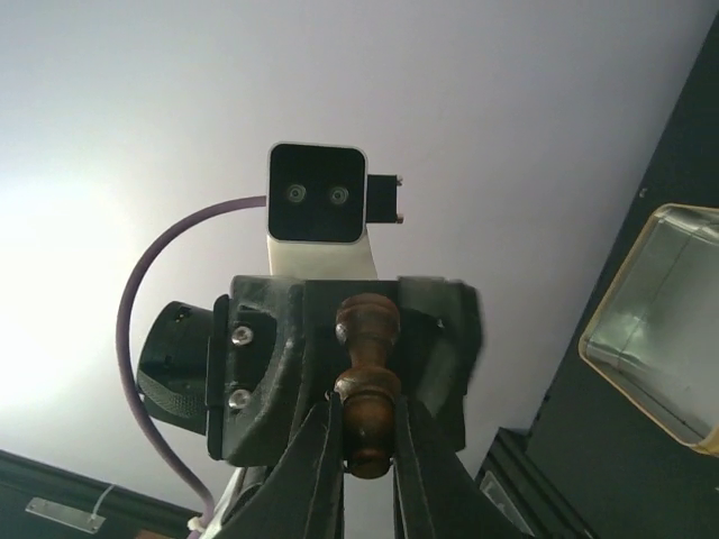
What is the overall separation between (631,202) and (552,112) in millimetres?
179

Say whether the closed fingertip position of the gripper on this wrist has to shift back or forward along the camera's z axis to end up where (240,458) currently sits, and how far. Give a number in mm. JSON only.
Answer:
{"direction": "forward", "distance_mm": 45}

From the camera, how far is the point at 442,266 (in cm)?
64.6

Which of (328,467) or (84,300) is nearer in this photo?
(328,467)

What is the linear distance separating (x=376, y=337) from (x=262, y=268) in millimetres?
541

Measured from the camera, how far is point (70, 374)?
65.1 cm

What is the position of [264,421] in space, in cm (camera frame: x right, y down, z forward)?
(-2.6, 4.4, 12.8)

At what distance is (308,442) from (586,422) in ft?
1.776

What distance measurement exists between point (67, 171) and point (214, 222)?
21.9 centimetres

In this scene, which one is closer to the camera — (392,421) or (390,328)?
(392,421)

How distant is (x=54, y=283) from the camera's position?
0.634 m

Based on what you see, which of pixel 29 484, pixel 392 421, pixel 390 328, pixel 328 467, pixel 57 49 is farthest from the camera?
pixel 29 484

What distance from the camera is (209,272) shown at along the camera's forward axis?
0.628m

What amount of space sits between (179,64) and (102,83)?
109mm

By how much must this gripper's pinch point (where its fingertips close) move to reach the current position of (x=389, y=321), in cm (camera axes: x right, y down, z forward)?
(0.6, -2.1, 1.3)

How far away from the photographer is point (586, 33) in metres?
0.619

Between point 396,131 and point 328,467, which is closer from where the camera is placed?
point 328,467

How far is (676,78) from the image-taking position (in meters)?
0.631

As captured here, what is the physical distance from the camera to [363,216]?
193mm

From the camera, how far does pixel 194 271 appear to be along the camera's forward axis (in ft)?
2.059

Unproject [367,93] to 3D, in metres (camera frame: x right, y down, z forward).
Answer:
(0.018, -0.247, 0.612)

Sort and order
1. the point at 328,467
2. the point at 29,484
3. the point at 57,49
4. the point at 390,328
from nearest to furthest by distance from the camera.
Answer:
1. the point at 328,467
2. the point at 390,328
3. the point at 57,49
4. the point at 29,484

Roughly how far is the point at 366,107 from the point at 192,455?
58.8 cm

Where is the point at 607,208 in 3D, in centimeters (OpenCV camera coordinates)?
(37.2, -9.2, 64.4)

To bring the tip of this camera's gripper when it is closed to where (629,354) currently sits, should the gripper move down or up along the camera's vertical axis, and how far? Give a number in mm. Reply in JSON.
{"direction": "down", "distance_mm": 59}

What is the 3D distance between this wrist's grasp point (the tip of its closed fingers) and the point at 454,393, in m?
0.041

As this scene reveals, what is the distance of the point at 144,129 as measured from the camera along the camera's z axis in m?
0.607
